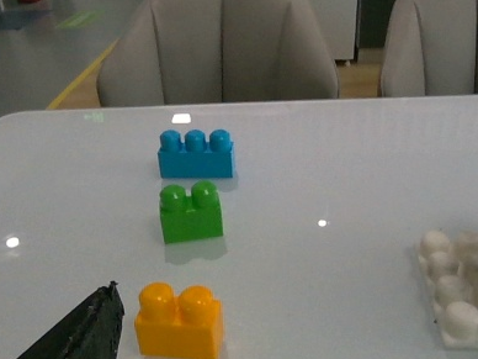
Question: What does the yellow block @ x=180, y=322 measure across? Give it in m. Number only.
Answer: 0.069

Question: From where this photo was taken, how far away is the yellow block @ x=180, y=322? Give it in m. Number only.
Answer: 0.381

